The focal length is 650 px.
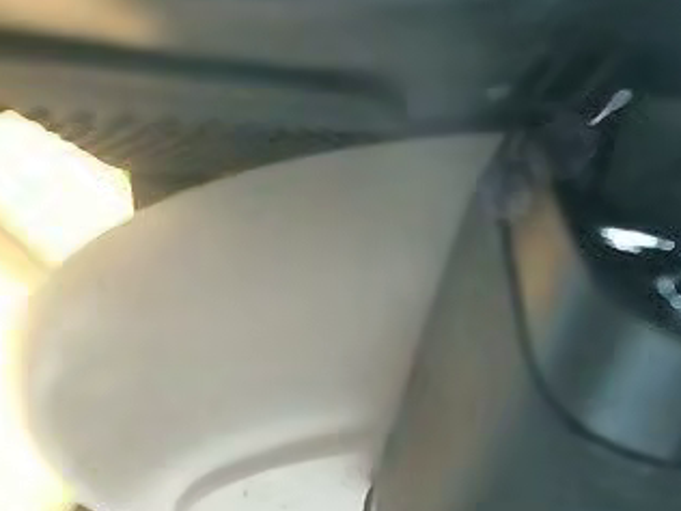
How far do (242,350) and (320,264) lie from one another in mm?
15

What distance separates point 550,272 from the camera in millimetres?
49

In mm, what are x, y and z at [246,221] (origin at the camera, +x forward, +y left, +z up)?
(70, 10, 3)

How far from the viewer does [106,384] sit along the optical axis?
0.265 ft

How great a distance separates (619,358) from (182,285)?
0.047 metres

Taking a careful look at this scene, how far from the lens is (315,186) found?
0.067 m

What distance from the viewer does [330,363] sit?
7.3 centimetres

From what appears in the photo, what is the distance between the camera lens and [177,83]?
0.191 ft

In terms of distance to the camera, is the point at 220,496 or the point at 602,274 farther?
the point at 220,496

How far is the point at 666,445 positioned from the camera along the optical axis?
4.7 centimetres

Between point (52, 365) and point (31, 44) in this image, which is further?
point (52, 365)

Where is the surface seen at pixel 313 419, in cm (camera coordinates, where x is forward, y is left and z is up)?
(7.6, 0.3, -2.0)

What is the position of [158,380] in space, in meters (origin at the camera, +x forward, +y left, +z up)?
(0.079, 0.022, -0.015)

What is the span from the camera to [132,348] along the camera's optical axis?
7.8 cm

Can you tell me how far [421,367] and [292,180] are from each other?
0.024 meters

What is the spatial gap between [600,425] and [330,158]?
0.121ft

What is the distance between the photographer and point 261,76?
57 millimetres

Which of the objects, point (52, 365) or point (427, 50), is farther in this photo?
point (52, 365)

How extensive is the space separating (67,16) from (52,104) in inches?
0.43

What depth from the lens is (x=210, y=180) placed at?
0.070 meters
